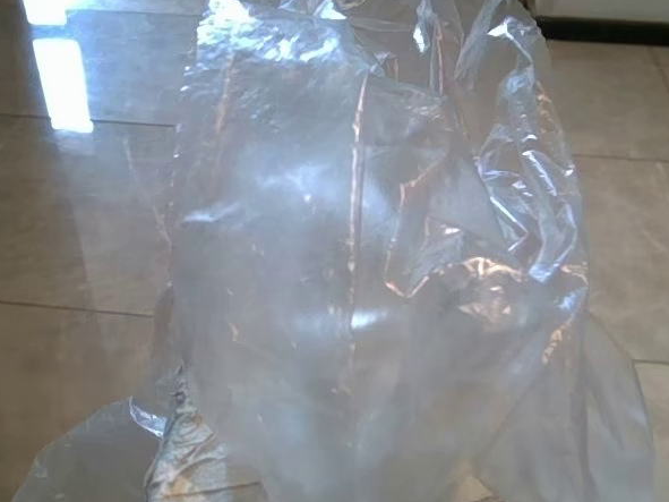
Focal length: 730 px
Q1. What's the depth of pixel (560, 81) in this frame? Give it in metres. Just the number.
A1. 1.42

Q2. Tell me how far it is between pixel (617, 102) and pixel (41, 68). Give it in metres. Just the number.
A2. 1.05

Q3. What's the range from the camera to pixel (577, 51)? Give it in metres. Just the number.
A3. 1.50

Q4. Pixel (557, 26) and pixel (96, 406): which of them is farther from the lens?
A4. pixel (557, 26)

Q5. Check whether the distance from the camera to pixel (41, 68) exceeds 3m.
A5. no

Q6. Work out how far pixel (617, 102) is from the camera's viewpoint. Give it in metres. Just the number.
A6. 1.40

Q7. Tell me the distance from the viewpoint to pixel (35, 50). Give it in metres. Just the number.
A7. 1.36

Q8. I'm wondering how far pixel (560, 81) is from pixel (577, 51). Give it in metres. Just the number.
A8. 0.12

